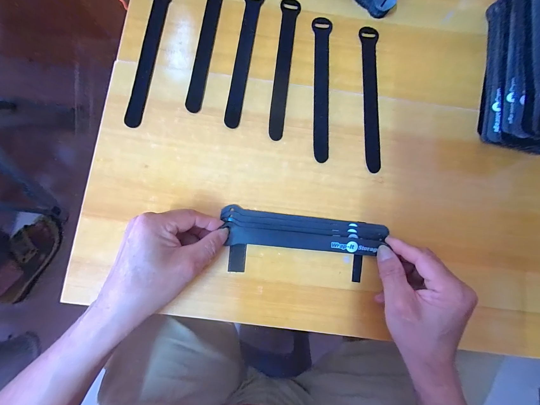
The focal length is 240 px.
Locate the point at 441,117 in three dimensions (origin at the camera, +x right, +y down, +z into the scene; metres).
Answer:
(0.226, -0.112, 0.317)

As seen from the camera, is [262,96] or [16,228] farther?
[16,228]

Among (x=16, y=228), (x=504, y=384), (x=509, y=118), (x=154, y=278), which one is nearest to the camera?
(x=154, y=278)

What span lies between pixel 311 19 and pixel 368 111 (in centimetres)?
14.6

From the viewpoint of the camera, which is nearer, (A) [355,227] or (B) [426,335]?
(B) [426,335]

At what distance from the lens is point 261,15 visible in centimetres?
32.2

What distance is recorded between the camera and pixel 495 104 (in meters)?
0.291

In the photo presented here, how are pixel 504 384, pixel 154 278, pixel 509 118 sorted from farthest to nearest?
pixel 504 384, pixel 509 118, pixel 154 278

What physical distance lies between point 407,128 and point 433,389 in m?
0.286

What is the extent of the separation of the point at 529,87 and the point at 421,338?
288mm

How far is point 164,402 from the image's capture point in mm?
309

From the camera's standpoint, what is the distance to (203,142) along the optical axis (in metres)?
0.300

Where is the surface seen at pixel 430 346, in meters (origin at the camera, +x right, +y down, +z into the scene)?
(0.143, 0.128, 0.215)

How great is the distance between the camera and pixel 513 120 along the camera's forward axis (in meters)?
0.271

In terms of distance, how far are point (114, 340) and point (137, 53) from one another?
12.83 inches

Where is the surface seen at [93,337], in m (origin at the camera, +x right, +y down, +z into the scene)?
(-0.143, 0.109, 0.194)

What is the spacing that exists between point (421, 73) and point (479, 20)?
113 millimetres

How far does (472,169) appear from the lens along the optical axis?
0.308 m

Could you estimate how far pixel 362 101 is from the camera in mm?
311

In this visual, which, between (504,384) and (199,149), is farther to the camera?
(504,384)

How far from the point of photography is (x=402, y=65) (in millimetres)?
321

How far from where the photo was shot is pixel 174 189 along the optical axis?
11.45 inches

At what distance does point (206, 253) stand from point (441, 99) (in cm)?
35.9
